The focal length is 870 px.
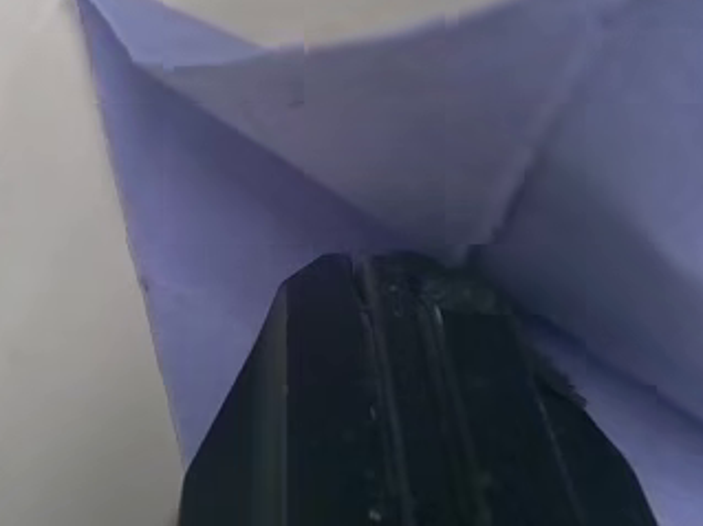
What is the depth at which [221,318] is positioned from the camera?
93 millimetres

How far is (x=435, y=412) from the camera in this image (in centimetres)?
6.2

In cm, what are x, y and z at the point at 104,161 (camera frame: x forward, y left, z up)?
(11.0, 3.2, 1.3)

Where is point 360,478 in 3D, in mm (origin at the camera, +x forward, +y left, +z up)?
(58, -1, -14)

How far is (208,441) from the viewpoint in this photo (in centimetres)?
7.0

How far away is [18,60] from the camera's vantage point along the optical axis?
0.12 m

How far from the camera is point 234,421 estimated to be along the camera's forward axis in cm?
6.8

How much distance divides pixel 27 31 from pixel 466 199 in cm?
7.8

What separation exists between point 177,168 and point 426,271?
1.43 inches

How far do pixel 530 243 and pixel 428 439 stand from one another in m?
0.02

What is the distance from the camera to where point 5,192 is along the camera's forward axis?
108 mm

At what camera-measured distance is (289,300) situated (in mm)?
74

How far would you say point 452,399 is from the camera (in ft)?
0.21

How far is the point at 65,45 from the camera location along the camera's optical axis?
12.0 cm

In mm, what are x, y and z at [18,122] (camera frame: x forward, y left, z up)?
(113, 45, 19)
